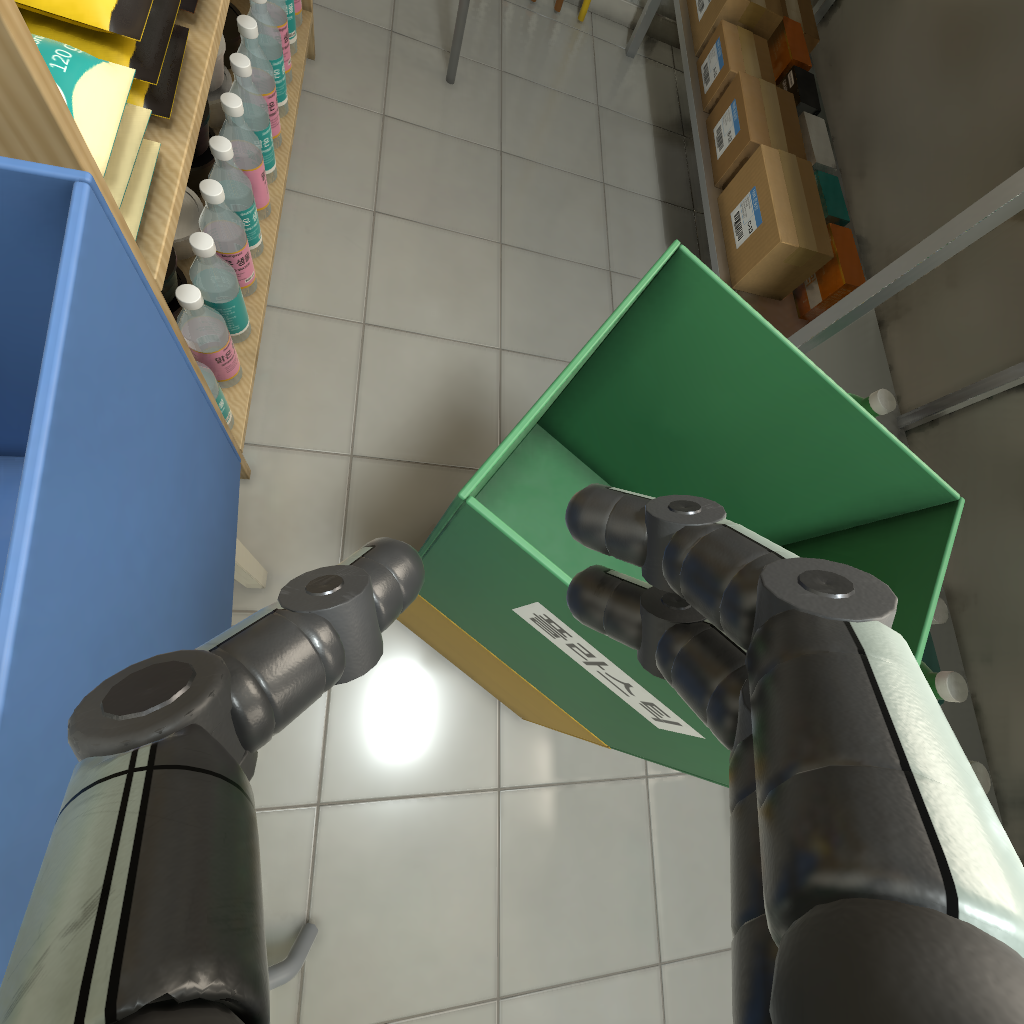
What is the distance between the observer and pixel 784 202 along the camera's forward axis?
40.42 inches

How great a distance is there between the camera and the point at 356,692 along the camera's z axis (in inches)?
33.87

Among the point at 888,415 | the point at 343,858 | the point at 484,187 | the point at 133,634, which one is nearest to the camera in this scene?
the point at 133,634

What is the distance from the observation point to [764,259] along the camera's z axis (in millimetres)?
1032

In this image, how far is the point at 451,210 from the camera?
3.976 ft

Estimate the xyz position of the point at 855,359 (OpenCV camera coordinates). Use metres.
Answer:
(0.819, -0.363, 1.184)

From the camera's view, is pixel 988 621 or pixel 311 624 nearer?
pixel 311 624

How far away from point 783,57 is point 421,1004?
2157mm

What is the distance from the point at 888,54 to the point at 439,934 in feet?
7.364

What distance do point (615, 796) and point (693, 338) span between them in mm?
856

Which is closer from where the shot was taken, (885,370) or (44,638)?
(44,638)

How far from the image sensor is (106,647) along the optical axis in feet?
0.752

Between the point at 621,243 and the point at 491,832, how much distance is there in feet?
4.681

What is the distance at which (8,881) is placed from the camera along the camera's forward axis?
0.163 m

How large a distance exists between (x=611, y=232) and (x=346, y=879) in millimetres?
1559

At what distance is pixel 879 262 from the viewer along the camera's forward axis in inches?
50.50

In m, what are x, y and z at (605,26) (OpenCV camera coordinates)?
(0.303, -1.575, 1.611)

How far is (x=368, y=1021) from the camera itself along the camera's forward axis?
0.745 metres

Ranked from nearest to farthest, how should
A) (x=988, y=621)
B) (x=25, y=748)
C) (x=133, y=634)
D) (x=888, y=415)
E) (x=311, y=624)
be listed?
(x=311, y=624)
(x=25, y=748)
(x=133, y=634)
(x=988, y=621)
(x=888, y=415)

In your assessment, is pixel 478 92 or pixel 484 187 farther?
pixel 478 92

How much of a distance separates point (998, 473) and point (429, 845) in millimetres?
1303

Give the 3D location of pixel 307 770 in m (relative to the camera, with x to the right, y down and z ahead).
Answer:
(-0.332, 0.420, 0.807)

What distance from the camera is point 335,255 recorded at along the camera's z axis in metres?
1.080
